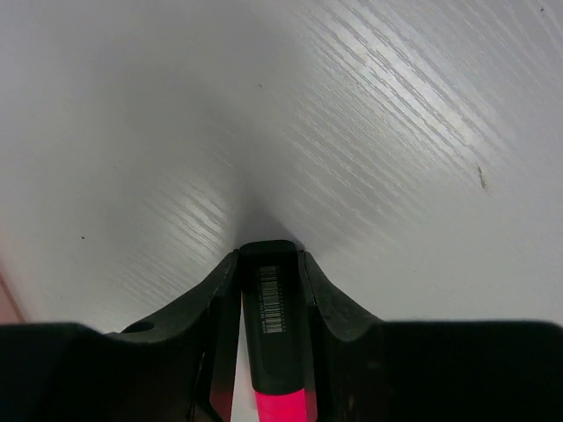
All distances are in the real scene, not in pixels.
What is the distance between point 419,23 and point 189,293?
0.114m

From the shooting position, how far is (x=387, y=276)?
0.157 metres

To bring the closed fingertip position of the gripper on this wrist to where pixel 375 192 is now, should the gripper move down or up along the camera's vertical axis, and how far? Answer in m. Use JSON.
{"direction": "up", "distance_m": 0.028}

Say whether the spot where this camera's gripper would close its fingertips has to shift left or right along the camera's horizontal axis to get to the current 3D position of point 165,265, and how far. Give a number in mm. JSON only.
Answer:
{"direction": "left", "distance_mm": 48}

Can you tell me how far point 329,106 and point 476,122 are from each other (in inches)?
2.19

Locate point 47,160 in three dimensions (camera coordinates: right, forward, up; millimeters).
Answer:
(-94, 137, 21)

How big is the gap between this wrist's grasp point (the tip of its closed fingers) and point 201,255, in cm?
3.2

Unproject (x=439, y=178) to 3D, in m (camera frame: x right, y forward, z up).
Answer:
(0.062, 0.138, 0.014)

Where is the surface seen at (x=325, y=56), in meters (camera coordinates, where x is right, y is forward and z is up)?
(0.015, 0.121, 0.055)

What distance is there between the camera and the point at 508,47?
0.118 meters

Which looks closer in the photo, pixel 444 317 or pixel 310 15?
pixel 310 15

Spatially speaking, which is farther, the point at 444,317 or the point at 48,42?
the point at 444,317

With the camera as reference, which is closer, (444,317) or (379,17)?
(379,17)

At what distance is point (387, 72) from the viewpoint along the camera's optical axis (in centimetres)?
12.2

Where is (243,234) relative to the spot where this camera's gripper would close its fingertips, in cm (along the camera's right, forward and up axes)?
(-1.2, 0.0, 1.0)

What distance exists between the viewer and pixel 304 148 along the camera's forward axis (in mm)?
134

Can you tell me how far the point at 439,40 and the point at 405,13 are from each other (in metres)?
0.015

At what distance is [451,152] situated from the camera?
134mm

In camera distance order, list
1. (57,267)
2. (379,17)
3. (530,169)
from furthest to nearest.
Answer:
(57,267) > (530,169) > (379,17)

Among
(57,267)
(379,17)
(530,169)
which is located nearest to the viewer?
(379,17)

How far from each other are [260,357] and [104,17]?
14.2cm

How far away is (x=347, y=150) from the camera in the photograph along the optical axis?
0.134m

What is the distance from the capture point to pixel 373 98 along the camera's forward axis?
0.413 feet

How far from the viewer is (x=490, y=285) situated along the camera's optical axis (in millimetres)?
158

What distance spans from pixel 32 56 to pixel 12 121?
0.027 m

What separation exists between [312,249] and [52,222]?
0.113 m

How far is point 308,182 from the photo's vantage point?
0.457 ft
